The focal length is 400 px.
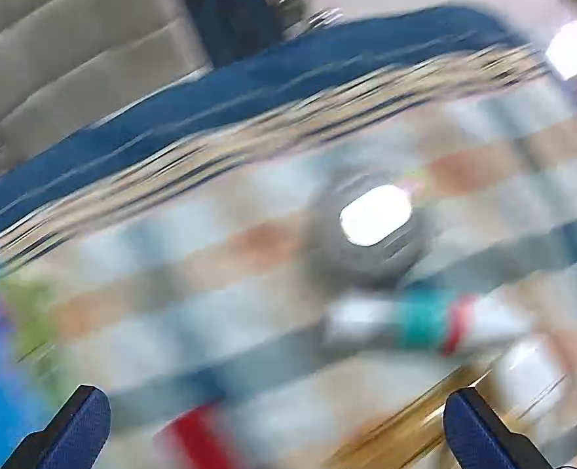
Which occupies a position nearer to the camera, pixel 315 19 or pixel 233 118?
pixel 233 118

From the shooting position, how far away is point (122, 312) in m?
0.26

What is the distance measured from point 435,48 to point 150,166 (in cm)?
25.0

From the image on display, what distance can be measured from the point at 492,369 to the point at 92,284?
286 mm

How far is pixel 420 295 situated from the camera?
23.9 centimetres

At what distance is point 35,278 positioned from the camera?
26.5cm

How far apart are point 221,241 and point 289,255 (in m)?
0.05

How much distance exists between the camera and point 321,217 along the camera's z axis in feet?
0.79

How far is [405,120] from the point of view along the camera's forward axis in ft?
0.94

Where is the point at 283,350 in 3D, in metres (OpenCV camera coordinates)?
(-0.003, 0.074, 0.251)

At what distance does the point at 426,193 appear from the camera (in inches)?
10.94

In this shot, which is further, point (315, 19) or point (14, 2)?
point (315, 19)

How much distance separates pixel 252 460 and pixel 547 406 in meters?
0.20

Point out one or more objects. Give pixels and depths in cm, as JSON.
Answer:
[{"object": "golden bottle", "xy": [403, 435], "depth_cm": 22.8}, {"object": "silver round tin", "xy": [367, 229], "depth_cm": 22.9}, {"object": "grey padded chair", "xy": [30, 46], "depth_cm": 50.1}]

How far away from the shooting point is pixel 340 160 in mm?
286

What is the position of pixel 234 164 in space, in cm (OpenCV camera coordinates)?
(-3.8, -5.0, 28.6)

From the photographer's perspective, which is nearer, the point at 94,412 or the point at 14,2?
the point at 94,412

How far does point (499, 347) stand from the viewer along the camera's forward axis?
0.24 m
